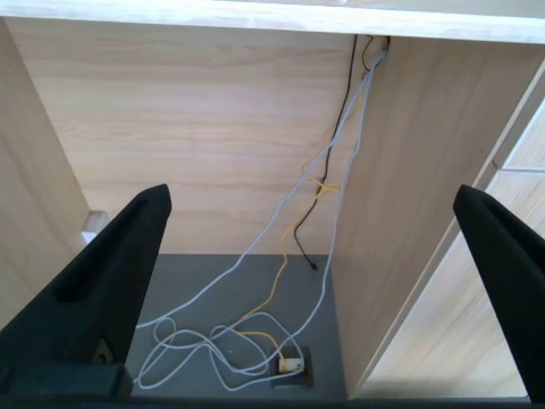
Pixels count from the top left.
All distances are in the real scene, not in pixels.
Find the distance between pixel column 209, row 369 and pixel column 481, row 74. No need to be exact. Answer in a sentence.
It comes to 92 centimetres.
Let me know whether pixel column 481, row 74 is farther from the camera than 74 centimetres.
No.
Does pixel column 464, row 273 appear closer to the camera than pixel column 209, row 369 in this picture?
Yes.
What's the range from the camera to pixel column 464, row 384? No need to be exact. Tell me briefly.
Roughly 81 centimetres.
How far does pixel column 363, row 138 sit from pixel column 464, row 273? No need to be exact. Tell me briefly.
Best guess: 43 centimetres.
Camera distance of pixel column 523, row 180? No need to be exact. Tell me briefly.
Depth: 38 centimetres.
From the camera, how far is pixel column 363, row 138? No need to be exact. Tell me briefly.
85 centimetres or so.
